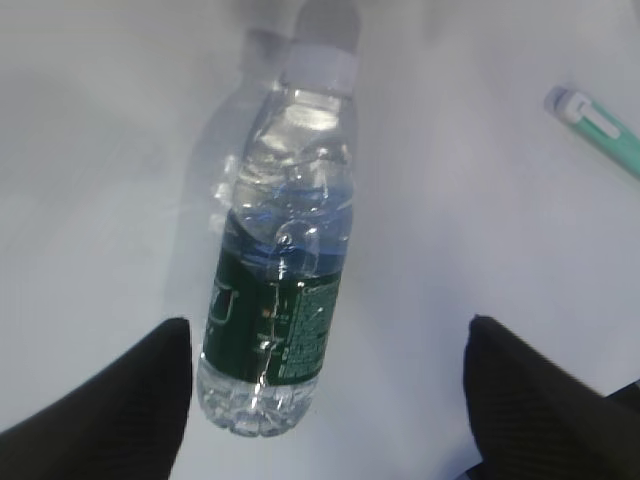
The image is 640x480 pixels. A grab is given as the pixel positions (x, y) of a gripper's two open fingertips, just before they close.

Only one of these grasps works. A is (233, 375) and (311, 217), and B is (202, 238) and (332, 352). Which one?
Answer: B

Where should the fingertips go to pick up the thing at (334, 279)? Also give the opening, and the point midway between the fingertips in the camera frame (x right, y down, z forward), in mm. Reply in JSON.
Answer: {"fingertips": [[199, 226], [361, 252]], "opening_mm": 80, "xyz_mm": [-18, 8, 238]}

